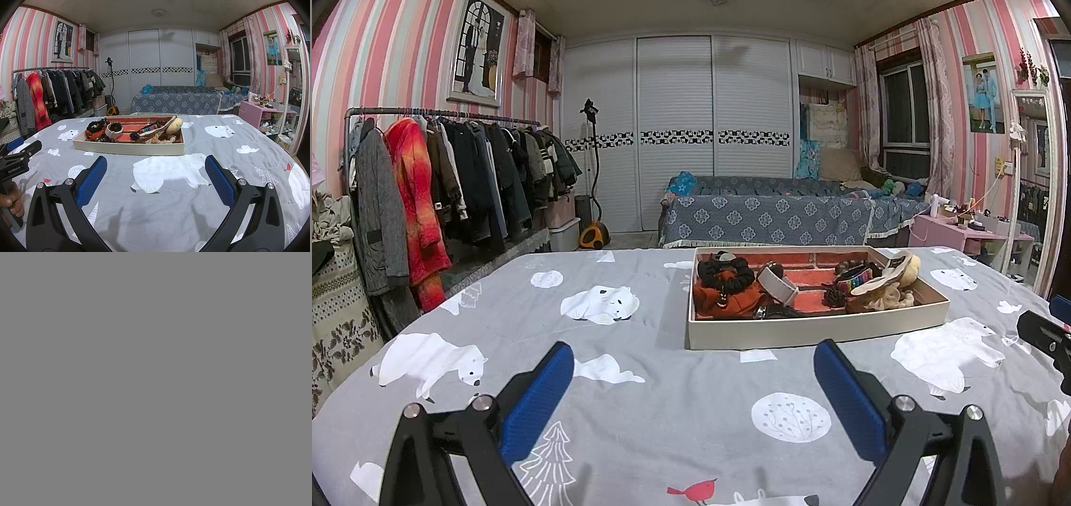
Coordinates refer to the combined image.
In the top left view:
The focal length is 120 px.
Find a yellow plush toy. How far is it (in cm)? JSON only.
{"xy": [174, 124], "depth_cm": 32.9}
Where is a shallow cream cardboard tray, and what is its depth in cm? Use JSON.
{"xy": [135, 150], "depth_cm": 28.7}
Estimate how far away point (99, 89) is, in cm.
241.7
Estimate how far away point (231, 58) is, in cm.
258.8
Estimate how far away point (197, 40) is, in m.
2.812
